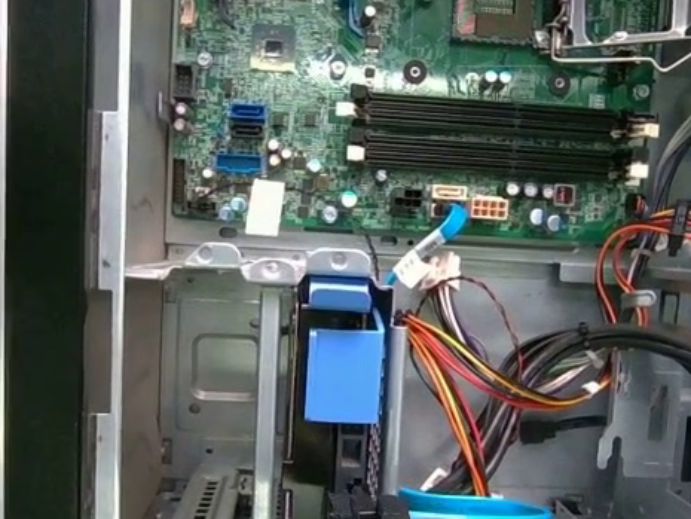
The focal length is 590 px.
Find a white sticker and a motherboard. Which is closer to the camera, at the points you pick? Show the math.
White sticker: at (265, 205), depth ~ 24.2 cm
Motherboard: at (370, 70), depth ~ 29.8 cm
Compare the depths: 24.2 < 29.8
Answer: white sticker
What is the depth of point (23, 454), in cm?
14.7
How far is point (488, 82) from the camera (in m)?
0.296
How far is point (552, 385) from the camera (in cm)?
29.7
